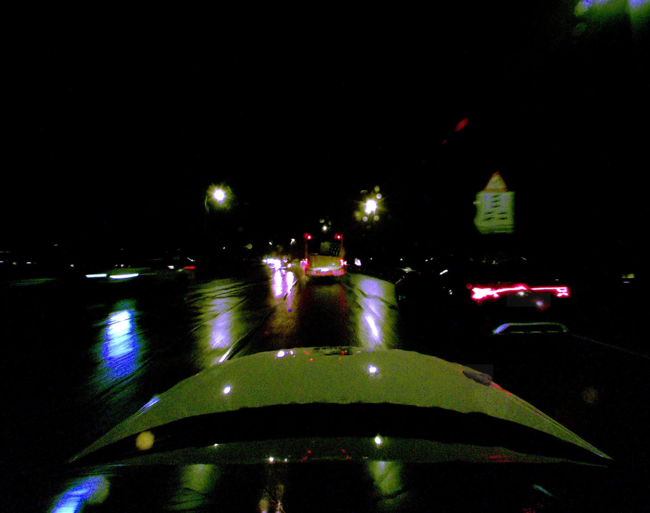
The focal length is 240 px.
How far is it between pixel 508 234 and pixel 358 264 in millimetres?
15479

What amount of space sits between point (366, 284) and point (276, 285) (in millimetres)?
4985

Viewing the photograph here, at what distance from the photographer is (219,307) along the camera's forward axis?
7556mm

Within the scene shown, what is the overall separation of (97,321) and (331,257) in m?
10.9

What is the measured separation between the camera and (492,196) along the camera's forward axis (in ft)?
30.3

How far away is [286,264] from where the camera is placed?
99.4 feet

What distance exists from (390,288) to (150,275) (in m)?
11.8

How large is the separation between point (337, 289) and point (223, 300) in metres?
7.64

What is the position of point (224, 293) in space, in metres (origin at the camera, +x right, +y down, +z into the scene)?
(-4.62, 1.66, 10.70)

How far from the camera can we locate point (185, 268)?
47.3ft

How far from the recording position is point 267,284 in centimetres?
1396

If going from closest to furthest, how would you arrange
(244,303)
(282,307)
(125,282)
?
(282,307)
(244,303)
(125,282)

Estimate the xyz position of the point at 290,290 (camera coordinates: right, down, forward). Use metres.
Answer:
(-1.84, 1.64, 11.48)

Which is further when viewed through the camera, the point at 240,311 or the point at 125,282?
the point at 125,282

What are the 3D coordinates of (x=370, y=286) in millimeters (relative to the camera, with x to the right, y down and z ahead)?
(2119, 1635, 12776)

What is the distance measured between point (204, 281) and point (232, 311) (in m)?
10.9

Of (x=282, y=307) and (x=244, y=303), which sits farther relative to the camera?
(x=244, y=303)

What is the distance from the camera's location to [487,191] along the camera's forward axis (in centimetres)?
925

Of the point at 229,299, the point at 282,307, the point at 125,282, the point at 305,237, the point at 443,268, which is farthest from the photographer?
the point at 305,237

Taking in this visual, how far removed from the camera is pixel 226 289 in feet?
38.8

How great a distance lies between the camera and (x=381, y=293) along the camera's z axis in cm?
1034

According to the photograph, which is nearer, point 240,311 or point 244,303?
point 240,311

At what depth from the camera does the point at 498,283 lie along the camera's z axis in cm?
349
